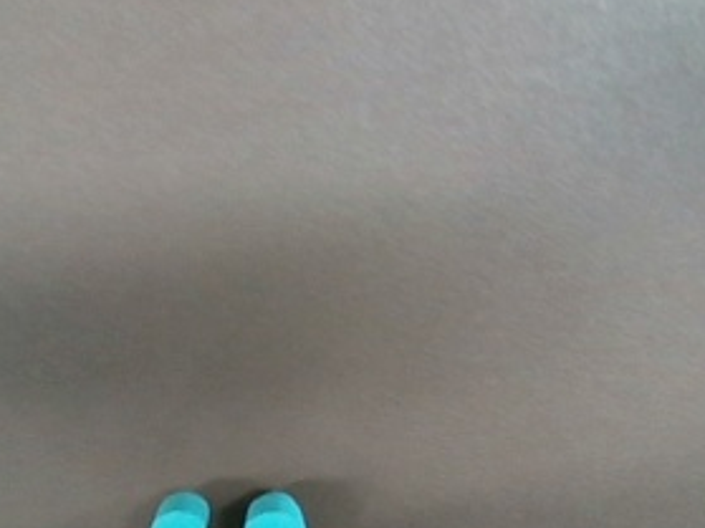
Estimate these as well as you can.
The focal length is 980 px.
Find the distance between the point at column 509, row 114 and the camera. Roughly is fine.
15 centimeters
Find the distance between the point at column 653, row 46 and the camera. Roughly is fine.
15 centimeters
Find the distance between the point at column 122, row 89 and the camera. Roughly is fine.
15 centimeters
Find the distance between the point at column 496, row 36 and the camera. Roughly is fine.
15 centimeters
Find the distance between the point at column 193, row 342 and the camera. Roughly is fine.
15 centimeters
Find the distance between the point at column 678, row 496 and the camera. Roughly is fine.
16 centimeters
